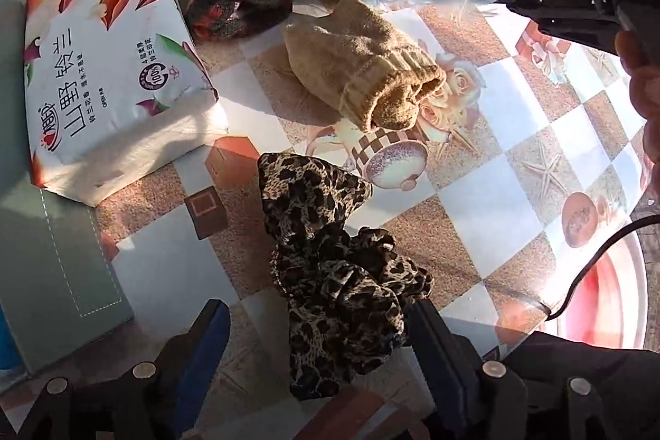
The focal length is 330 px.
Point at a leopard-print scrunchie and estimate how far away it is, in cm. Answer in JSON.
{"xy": [348, 289], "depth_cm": 13.6}
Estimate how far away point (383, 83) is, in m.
0.14
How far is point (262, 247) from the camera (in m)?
0.18
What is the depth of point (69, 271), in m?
0.12
